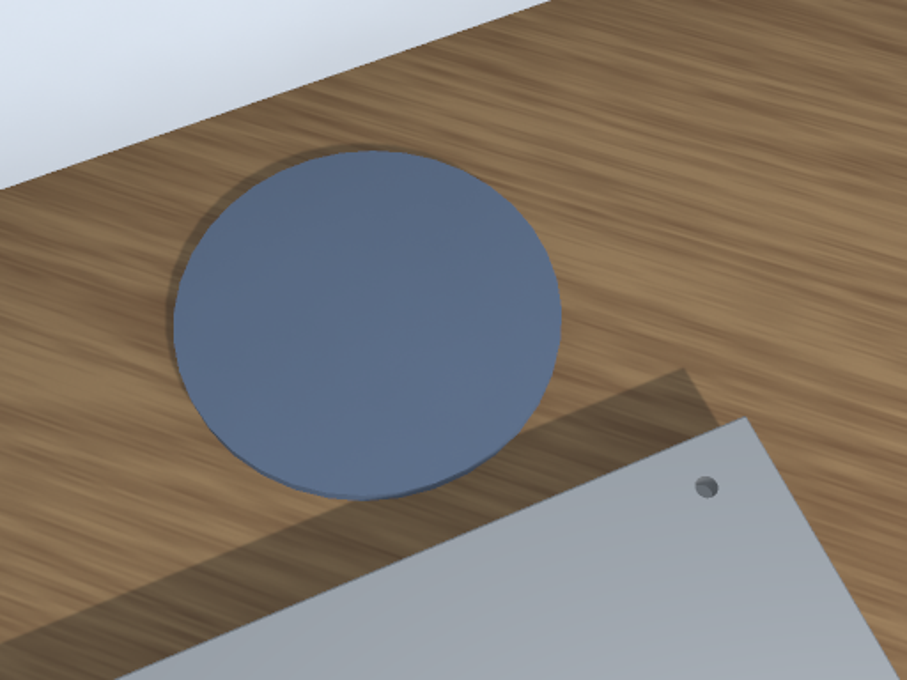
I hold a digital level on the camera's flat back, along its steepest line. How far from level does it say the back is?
26°
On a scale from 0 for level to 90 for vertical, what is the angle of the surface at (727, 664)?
0°
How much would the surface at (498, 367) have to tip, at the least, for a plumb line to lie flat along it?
90°
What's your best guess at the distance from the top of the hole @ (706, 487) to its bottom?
0.6 cm
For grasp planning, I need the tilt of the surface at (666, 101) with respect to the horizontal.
0°
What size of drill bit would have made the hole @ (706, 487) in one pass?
0.5 cm
